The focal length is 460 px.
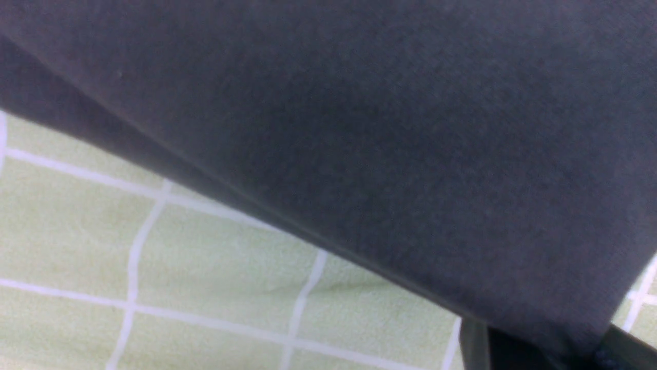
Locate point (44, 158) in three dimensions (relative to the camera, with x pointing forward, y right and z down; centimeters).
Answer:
(13.6, -8.5, -1.0)

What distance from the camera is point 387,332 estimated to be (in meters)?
0.142

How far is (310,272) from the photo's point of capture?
0.138 metres

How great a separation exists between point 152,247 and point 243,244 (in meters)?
0.028

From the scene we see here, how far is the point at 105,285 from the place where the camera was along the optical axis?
0.145m

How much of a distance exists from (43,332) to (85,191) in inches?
2.05

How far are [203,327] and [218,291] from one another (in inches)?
0.54

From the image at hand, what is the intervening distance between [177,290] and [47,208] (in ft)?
0.150

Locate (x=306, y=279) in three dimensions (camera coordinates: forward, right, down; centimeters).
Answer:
(13.9, -0.9, 2.6)

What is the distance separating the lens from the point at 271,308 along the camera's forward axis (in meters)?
0.143

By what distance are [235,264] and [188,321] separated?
0.026 metres

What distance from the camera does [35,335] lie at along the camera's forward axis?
0.153 m

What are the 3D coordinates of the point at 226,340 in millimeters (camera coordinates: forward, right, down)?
(147, -35, 46)

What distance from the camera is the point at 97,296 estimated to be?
5.77 inches

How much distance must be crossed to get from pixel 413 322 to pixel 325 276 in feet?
0.099

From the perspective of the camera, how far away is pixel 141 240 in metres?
0.140

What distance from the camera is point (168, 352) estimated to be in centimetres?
14.9

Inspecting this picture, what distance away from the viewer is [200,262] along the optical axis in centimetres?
14.0
